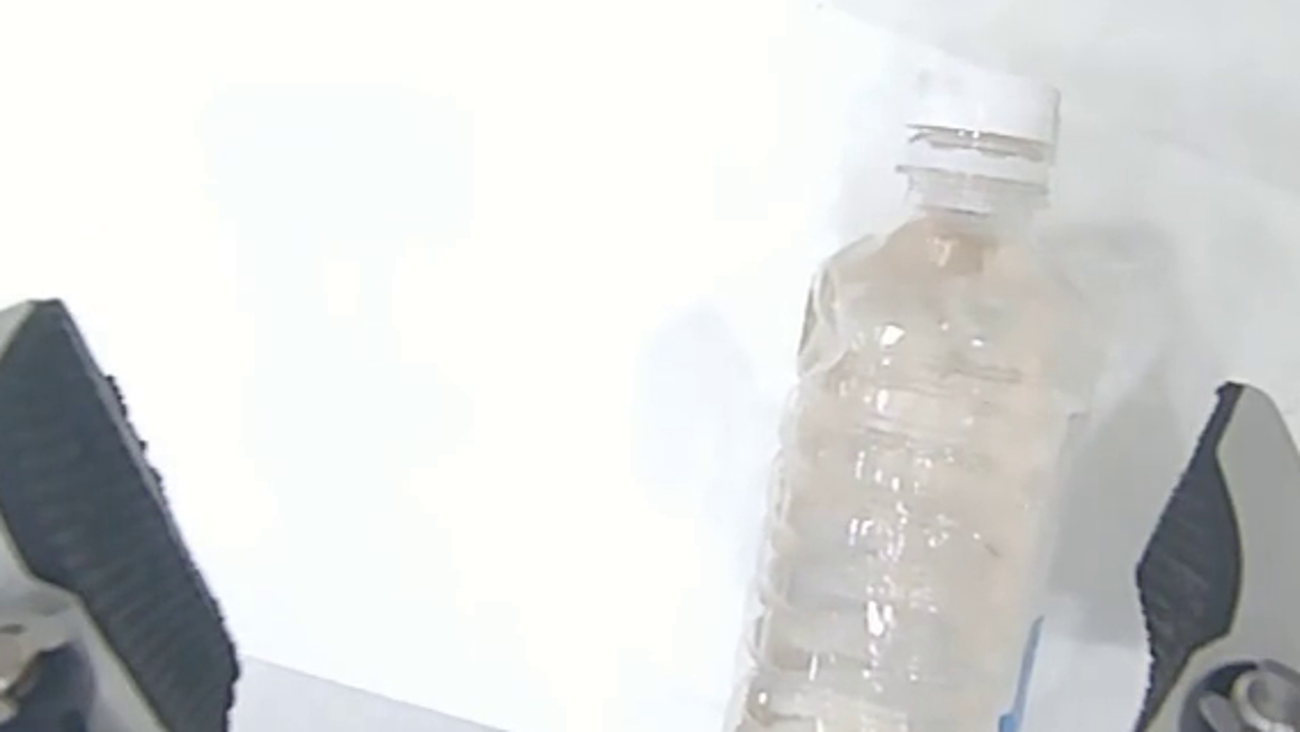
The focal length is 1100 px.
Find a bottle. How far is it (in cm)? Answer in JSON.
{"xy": [943, 352], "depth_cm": 21.5}
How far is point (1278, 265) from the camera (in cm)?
25.3
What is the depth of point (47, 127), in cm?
30.1
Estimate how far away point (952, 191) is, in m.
0.224
